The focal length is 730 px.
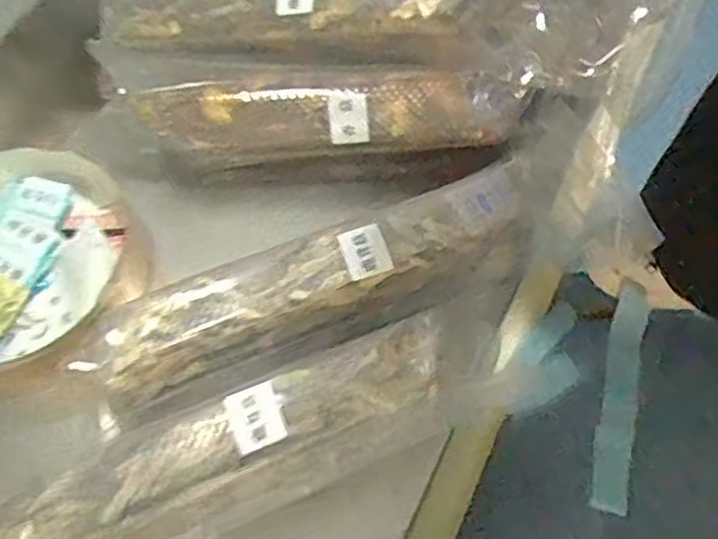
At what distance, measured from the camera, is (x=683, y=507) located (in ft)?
2.824

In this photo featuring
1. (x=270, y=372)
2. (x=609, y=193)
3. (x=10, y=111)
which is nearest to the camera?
(x=270, y=372)

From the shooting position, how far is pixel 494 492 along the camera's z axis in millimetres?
904

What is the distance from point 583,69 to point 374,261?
250 mm

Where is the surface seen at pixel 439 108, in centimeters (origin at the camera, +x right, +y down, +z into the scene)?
(6.3, -12.6, 56.7)

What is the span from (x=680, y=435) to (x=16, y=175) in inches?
31.14

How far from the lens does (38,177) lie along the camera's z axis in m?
0.603

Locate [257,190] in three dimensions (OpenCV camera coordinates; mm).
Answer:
(-89, -69, 635)

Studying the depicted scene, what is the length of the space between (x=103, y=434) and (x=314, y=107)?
0.949 feet

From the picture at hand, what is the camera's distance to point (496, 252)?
53.5 cm

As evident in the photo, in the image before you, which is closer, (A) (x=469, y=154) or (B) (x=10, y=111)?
(A) (x=469, y=154)

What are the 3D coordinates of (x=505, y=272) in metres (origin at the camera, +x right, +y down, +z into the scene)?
(0.109, 0.003, 0.543)

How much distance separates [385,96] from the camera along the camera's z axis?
22.11 inches

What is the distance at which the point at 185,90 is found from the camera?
575 millimetres

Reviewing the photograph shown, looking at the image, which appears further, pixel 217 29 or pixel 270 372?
pixel 217 29

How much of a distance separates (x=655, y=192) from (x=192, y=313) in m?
0.619

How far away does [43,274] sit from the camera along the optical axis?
1.848 feet

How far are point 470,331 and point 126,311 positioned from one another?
0.827ft

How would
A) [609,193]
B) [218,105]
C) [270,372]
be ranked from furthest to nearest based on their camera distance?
[609,193], [218,105], [270,372]

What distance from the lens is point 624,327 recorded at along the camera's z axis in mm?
929

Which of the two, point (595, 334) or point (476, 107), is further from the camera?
point (595, 334)

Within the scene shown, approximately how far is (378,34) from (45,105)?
1.226 feet

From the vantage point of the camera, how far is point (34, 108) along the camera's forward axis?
0.722 metres
